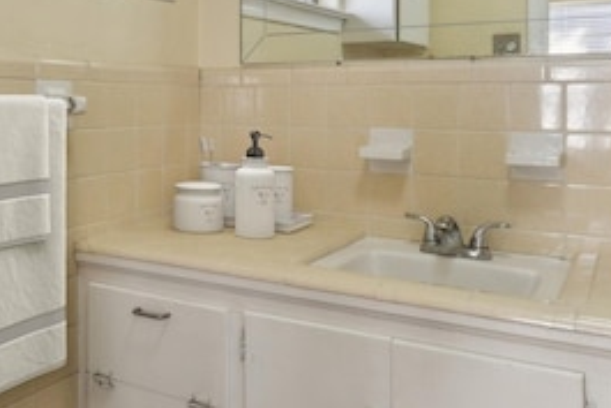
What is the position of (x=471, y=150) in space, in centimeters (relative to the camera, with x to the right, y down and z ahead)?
(40, -14, 165)

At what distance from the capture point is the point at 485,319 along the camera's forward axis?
3.73 ft

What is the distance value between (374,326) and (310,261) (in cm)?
25

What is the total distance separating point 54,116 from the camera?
129 centimetres

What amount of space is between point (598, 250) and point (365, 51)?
73 centimetres

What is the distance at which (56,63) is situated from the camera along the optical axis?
140cm

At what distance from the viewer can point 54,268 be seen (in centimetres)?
134

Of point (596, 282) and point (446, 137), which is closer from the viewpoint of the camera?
point (596, 282)

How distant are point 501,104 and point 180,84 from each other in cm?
88

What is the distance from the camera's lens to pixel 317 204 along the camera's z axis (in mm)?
1838

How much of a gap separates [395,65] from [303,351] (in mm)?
805

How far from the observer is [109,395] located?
4.95ft

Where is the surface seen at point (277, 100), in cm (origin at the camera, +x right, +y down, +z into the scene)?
(-9, -31, 184)

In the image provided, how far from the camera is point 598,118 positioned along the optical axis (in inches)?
60.1

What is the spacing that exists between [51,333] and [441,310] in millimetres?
791

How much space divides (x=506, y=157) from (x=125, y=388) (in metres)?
1.04

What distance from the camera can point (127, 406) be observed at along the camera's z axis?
149cm

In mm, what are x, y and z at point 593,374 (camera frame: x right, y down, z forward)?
(433, 250, 1094)

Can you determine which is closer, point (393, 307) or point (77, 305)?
point (393, 307)

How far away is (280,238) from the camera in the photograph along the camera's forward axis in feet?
5.33

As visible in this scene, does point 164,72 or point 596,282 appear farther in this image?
point 164,72
